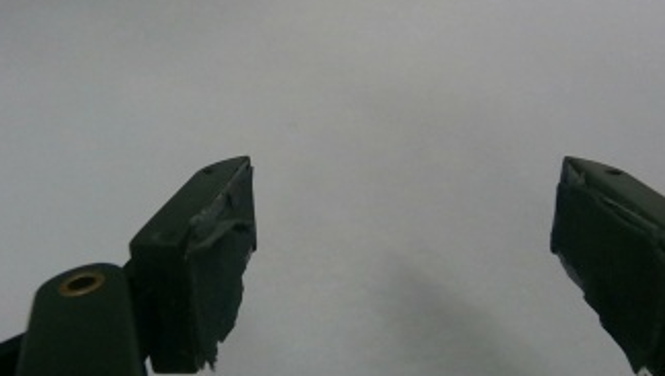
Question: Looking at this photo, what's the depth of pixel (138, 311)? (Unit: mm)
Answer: about 71 mm

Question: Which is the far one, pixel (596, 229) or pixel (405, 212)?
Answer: pixel (405, 212)

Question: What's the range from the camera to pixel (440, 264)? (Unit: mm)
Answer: about 149 mm

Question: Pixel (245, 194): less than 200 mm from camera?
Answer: yes

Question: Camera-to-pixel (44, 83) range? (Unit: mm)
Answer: about 208 mm

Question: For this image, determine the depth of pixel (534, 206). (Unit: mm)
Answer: about 157 mm

